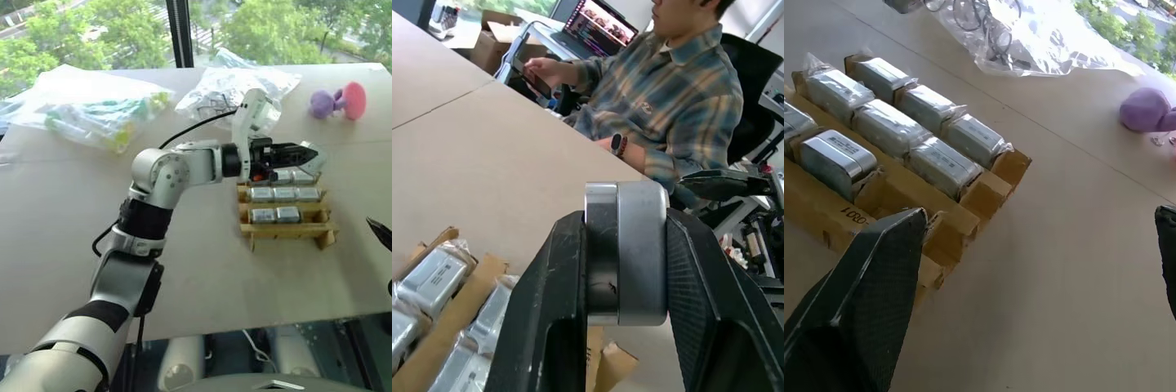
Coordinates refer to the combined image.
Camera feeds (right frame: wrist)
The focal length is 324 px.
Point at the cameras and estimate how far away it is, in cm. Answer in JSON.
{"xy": [837, 160], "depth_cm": 19.7}
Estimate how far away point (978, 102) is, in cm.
40.1
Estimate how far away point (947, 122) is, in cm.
27.4
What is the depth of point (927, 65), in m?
0.410
